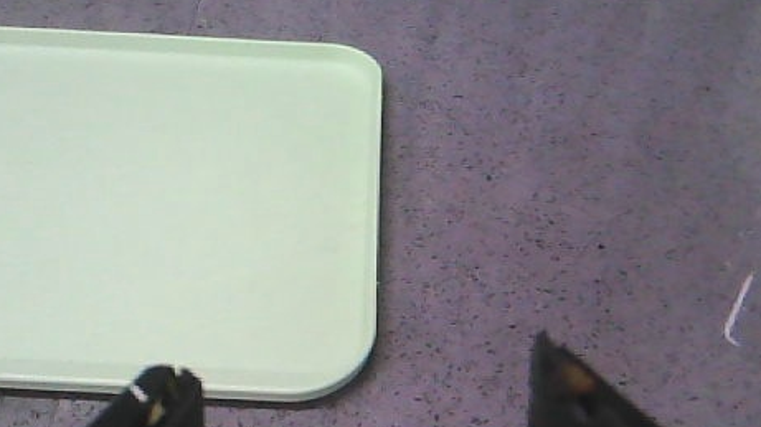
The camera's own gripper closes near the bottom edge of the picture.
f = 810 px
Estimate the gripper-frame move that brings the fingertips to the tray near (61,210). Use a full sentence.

Move the gripper 14.3 cm to the left, 7.5 cm down and 27.1 cm forward.

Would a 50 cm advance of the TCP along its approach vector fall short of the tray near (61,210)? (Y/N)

N

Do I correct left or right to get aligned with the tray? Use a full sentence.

To line up with the tray, the gripper must shift left.

